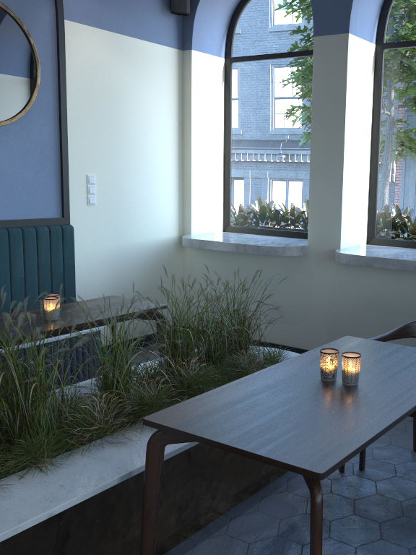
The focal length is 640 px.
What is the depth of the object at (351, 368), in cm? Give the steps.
Endpoints: (350, 351), (350, 385)
True span: about 13.5 cm
Span in pixels = 385 - 351 = 34 px
Distance = focal length * true span / span in pixels = 640 * 13.5 / 34 = 254.1 cm
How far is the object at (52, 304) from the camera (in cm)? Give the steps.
Endpoints: (54, 293), (54, 315)
True span: about 12.5 cm
Span in pixels = 315 - 293 = 22 px
Distance = focal length * true span / span in pixels = 640 * 12.5 / 22 = 363.6 cm
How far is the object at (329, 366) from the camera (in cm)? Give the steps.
Endpoints: (329, 348), (329, 381)
True span: about 13.4 cm
Span in pixels = 381 - 348 = 33 px
Distance = focal length * true span / span in pixels = 640 * 13.4 / 33 = 259.9 cm
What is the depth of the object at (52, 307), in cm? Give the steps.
Endpoints: (51, 293), (51, 321)
True span: about 15.1 cm
Span in pixels = 321 - 293 = 28 px
Distance = focal length * true span / span in pixels = 640 * 15.1 / 28 = 345.1 cm
